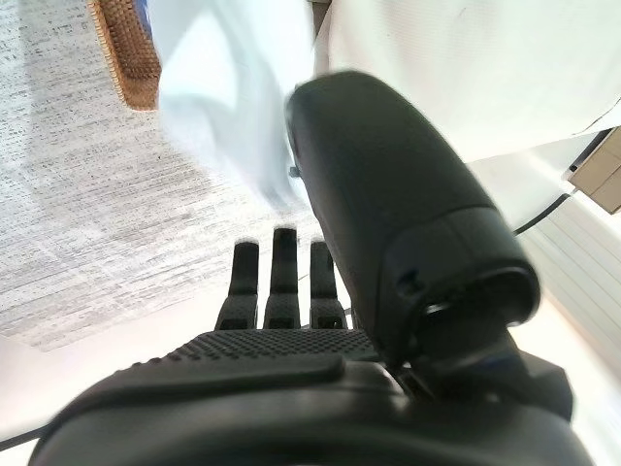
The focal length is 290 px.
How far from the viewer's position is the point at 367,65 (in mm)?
473

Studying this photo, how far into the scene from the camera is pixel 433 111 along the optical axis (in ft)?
1.78

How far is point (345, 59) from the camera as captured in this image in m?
0.48

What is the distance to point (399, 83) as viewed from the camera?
1.618 ft

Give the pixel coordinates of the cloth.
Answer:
(218,107)

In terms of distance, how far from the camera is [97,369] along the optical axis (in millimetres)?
1501
